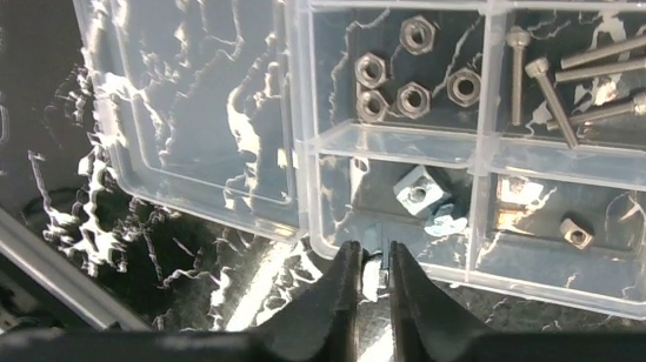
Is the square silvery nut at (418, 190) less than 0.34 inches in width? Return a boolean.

False

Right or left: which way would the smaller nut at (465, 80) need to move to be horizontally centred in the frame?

Left.

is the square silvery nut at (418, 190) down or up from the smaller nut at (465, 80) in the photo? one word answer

Down.

